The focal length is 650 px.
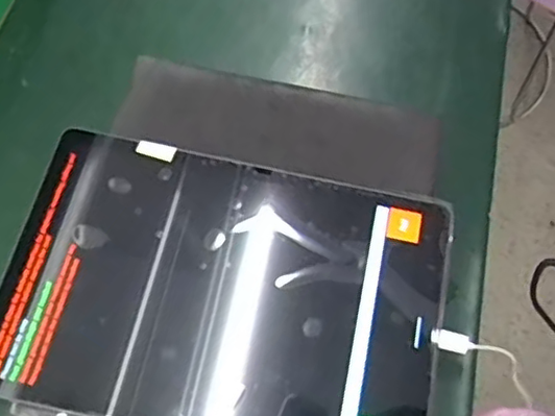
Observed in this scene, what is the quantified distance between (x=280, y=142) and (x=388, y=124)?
0.241ft

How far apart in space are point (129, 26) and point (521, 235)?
0.934m

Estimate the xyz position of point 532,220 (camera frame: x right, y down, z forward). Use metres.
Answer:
(0.486, 0.024, 1.224)

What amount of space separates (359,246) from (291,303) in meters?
0.055

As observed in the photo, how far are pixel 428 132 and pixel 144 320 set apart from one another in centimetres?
22.1

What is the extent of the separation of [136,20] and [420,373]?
1.076 ft

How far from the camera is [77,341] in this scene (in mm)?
373

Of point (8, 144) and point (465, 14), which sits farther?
point (465, 14)

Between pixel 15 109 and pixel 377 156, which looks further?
pixel 15 109

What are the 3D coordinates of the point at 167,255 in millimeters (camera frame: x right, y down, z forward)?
(-65, 28, 391)

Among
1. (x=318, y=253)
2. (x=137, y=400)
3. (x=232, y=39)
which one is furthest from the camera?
(x=232, y=39)

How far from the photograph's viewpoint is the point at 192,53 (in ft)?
1.615

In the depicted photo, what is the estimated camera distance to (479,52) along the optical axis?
1.681 ft

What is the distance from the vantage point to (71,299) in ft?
1.251

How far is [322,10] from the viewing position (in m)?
0.515

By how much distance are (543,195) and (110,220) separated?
1.040 meters

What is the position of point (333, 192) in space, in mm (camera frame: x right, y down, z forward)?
(35, -10, 409)

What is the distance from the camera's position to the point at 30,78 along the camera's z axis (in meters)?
0.480

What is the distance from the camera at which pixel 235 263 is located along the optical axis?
15.38 inches

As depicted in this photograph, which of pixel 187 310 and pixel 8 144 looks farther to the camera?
pixel 8 144

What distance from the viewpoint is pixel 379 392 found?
365 mm

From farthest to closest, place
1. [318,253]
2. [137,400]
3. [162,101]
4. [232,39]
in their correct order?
[232,39], [162,101], [318,253], [137,400]

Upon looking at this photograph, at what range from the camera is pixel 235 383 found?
0.364 metres
